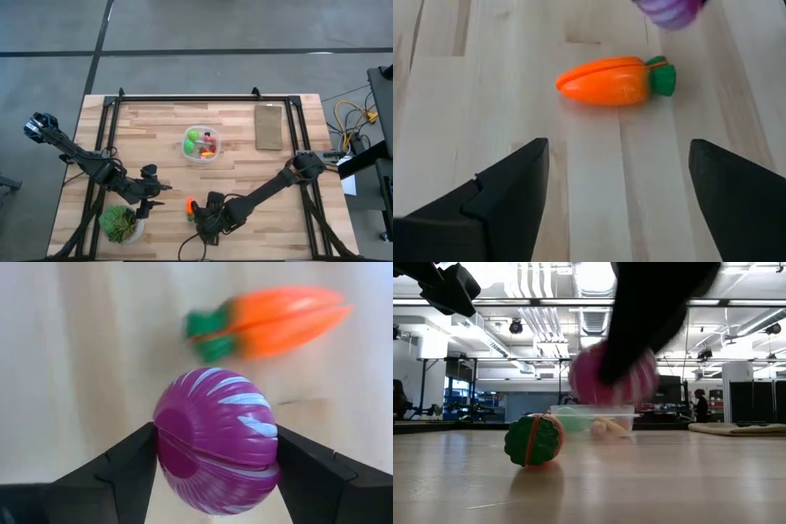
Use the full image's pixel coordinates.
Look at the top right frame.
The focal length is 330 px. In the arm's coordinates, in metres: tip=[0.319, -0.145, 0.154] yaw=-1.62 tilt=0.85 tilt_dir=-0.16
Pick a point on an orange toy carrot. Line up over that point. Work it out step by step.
Orange toy carrot: pixel (613, 81)
Spot straight below the gripper: (581, 216)
Error right in the image: about 0.019 m
Error up in the image: about 0.091 m
Image right, in the arm's axes = (cos(yaw), sin(yaw)) = (cos(-1.62), sin(-1.62)) = (-0.049, -0.999)
Image up, in the arm's axes = (-sin(yaw), cos(yaw)) = (0.999, -0.049)
Move = error right * image right + error up * image up = 0.019 * (-0.049, -0.999) + 0.091 * (0.999, -0.049) = (0.090, -0.023) m
New position = tip + move = (0.319, -0.145) + (0.090, -0.023) = (0.409, -0.168) m
Distance to move = sqrt(0.090^2 + (-0.023)^2) = 0.093 m
Lined up already (within 0.02 m)? 0.093 >= 0.02, so no
